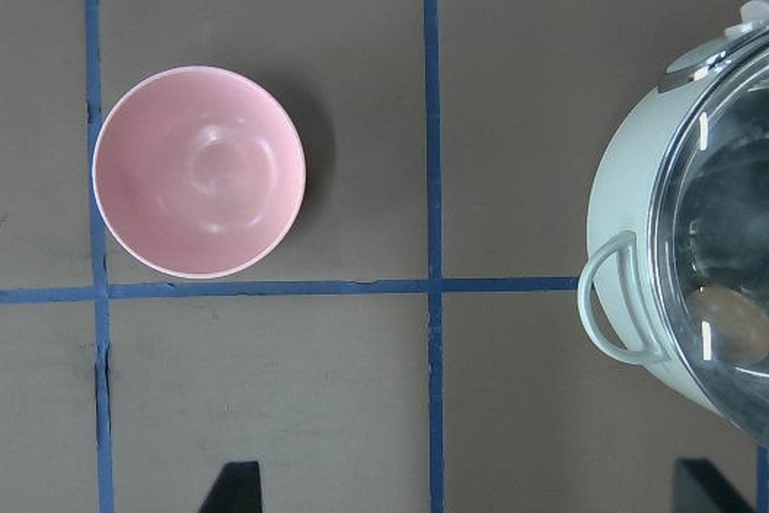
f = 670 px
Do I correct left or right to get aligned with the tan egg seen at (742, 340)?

right

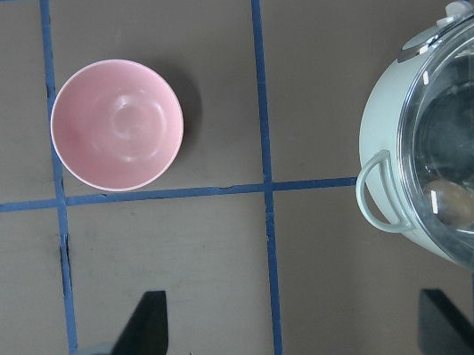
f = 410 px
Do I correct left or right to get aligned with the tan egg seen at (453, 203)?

right

